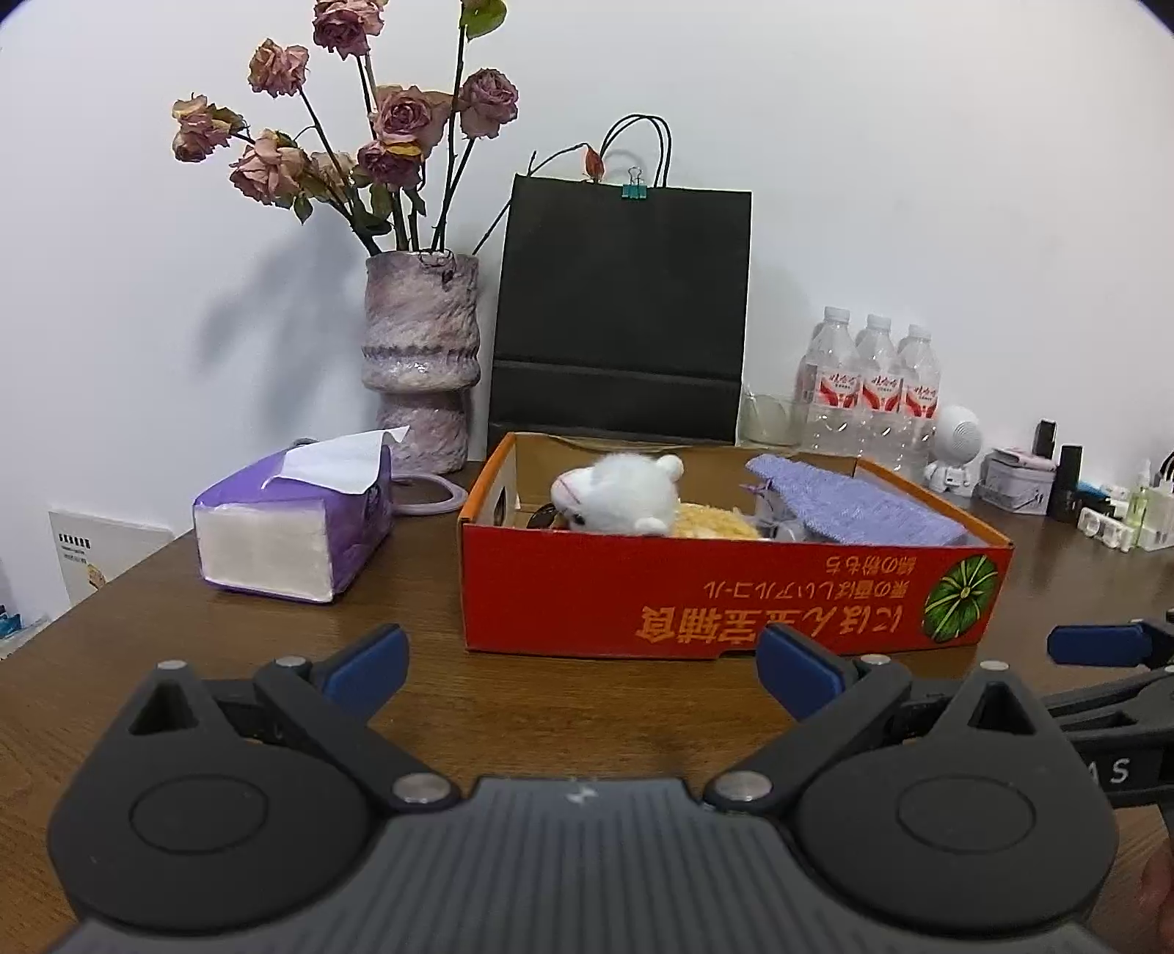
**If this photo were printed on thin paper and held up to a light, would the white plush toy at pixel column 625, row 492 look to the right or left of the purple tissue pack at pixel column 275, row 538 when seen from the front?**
right

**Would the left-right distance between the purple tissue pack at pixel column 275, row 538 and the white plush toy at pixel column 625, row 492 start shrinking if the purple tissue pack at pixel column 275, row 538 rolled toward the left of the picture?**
no

